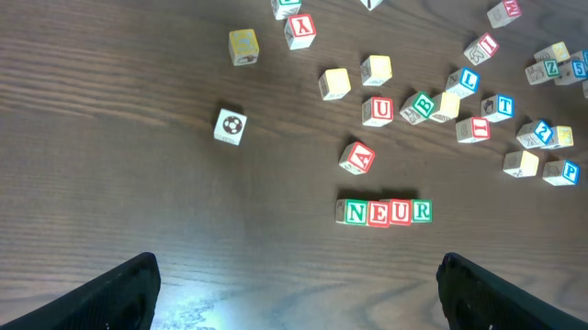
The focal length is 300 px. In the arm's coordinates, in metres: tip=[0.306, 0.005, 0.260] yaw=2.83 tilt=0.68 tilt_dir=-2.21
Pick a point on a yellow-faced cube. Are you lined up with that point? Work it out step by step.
Yellow-faced cube: at (243, 46)
Going straight down, the gripper lands at: (236, 232)
Gap right in the picture ≈ -0.003 m
Gap up in the picture ≈ 0.220 m
Picture right, in the arm's axes = (cos(yaw), sin(yaw)) = (cos(2.83), sin(2.83)) = (-0.952, 0.307)
Picture up, in the arm's axes = (-sin(yaw), cos(yaw)) = (-0.307, -0.952)
Move = gap right * picture right + gap up * picture up = -0.003 * (-0.952, 0.307) + 0.220 * (-0.307, -0.952) = (-0.065, -0.210) m
Goal = tip + move = (0.306, 0.005) + (-0.065, -0.210) = (0.241, -0.205) m
Distance to move = sqrt((-0.065)^2 + (-0.210)^2) = 0.220 m
Lined up (within 0.02 m)? 0.220 >= 0.02, so no
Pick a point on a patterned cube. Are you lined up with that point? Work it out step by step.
Patterned cube: at (377, 67)
Going straight down, the gripper lands at: (236, 232)
Gap right in the picture ≈ 0.171 m
Gap up in the picture ≈ 0.217 m
Picture right, in the arm's axes = (cos(yaw), sin(yaw)) = (cos(2.83), sin(2.83)) = (-0.952, 0.307)
Picture up, in the arm's axes = (-sin(yaw), cos(yaw)) = (-0.307, -0.952)
Move = gap right * picture right + gap up * picture up = 0.171 * (-0.952, 0.307) + 0.217 * (-0.307, -0.952) = (-0.229, -0.154) m
Goal = tip + move = (0.306, 0.005) + (-0.229, -0.154) = (0.077, -0.149) m
Distance to move = sqrt((-0.229)^2 + (-0.154)^2) = 0.276 m
Lined up (within 0.02 m)? 0.276 >= 0.02, so no
